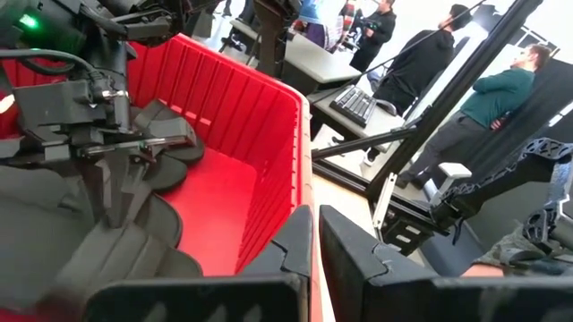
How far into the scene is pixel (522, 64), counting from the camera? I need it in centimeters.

260.4 cm.

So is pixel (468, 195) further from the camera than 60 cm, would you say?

Yes.

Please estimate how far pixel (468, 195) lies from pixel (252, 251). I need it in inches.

25.9 in.

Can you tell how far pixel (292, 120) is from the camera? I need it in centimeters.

53.7 cm.

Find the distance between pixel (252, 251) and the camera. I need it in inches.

14.8 in.

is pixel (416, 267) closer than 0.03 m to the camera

No.

